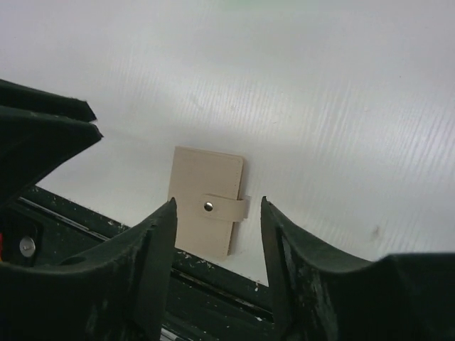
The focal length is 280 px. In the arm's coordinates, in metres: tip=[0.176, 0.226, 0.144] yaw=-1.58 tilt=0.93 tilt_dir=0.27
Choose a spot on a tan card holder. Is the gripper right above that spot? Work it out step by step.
Tan card holder: at (206, 177)
Spot straight below the gripper: (270, 193)
Gap right in the picture ≈ -0.061 m
Gap up in the picture ≈ 0.015 m
Picture right, in the arm's axes = (cos(yaw), sin(yaw)) = (cos(-1.58), sin(-1.58)) = (-0.009, -1.000)
Picture up, in the arm's axes = (-sin(yaw), cos(yaw)) = (1.000, -0.009)
Move = gap right · picture right + gap up · picture up = -0.061 · (-0.009, -1.000) + 0.015 · (1.000, -0.009) = (0.016, 0.061) m
New position = tip + move = (0.176, 0.226) + (0.016, 0.061) = (0.192, 0.287) m
Distance to move = √(0.016² + 0.061²) = 0.063 m
Lined up (within 0.02 m)? 0.063 ≥ 0.02, so no
